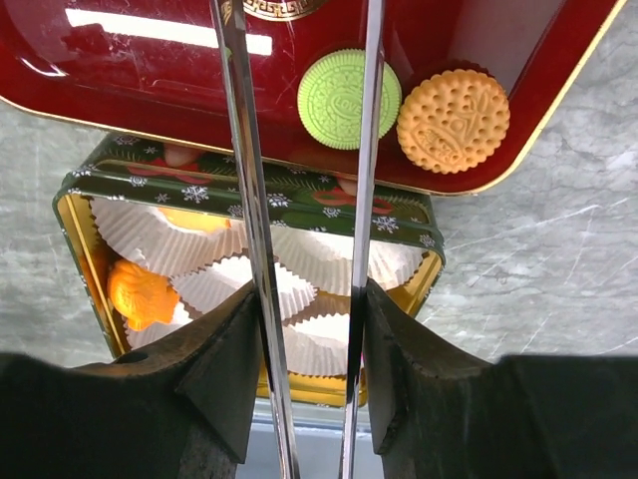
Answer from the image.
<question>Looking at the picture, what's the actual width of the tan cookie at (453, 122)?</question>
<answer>4.7 cm</answer>
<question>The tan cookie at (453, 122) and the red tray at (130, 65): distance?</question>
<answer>14.4 cm</answer>
